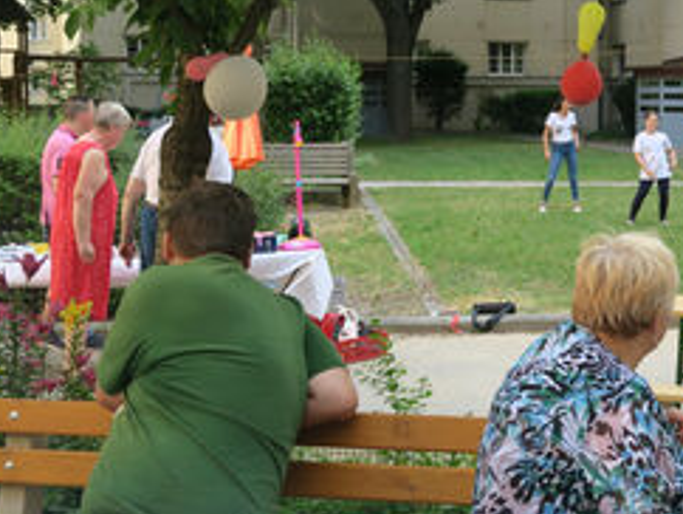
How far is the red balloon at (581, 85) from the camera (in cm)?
733.0
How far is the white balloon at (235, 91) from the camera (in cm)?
507.0
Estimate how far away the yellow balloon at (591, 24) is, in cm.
680.9
